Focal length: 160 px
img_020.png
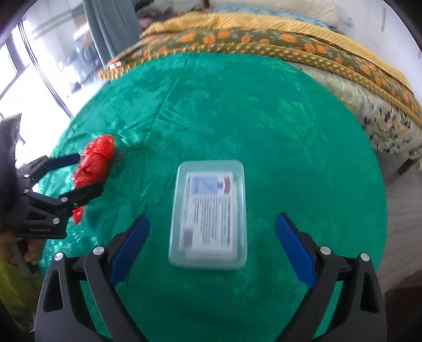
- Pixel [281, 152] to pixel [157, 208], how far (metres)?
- That's roughly 0.152 metres.
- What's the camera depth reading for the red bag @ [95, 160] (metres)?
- Estimated at 0.166 metres.
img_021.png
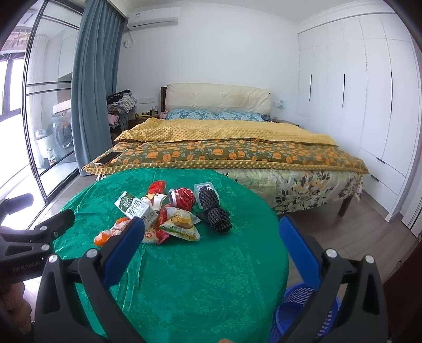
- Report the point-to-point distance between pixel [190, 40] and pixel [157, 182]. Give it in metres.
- About 2.650 metres, straight-line.
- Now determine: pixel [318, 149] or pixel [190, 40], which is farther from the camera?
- pixel [190, 40]
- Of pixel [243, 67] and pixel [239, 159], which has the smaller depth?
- Pixel [239, 159] is the nearer one.
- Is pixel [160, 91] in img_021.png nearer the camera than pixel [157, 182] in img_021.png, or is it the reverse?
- Pixel [157, 182] in img_021.png is in front.
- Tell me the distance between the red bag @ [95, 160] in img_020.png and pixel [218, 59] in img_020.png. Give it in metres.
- About 0.339 metres apart.
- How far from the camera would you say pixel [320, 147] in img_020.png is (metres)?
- Pixel [320, 147] in img_020.png sits about 0.177 metres away.
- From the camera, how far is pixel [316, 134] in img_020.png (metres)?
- The depth is 0.186 metres.
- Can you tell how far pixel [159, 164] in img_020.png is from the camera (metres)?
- About 0.184 metres from the camera.
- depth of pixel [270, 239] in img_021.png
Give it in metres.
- It's about 0.348 metres away.
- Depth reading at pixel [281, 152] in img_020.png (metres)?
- Its depth is about 0.178 metres.
